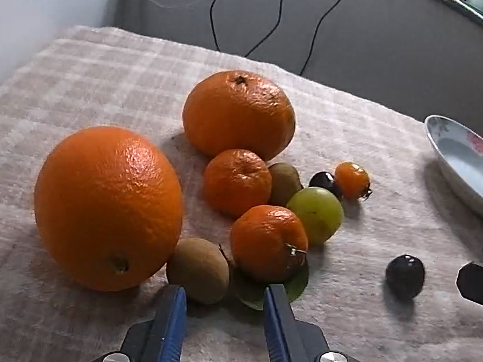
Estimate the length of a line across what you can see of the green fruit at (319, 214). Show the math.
True span ~ 3.0 cm
Edge pixels: (303, 189), (332, 235)
Span in the image = sqrt((332 - 303)**2 + (235 - 189)**2) = 54 px
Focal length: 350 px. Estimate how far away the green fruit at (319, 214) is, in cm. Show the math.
Depth = focal length * true span / span in the image = 350 * 3.0 / 54 = 19.4 cm
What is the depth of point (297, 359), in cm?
7.9
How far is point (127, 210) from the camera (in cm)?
11.8
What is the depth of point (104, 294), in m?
0.143
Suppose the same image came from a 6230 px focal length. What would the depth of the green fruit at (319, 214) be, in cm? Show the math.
Depth = focal length * true span / span in the image = 6230 * 3.0 / 54 = 346.1 cm
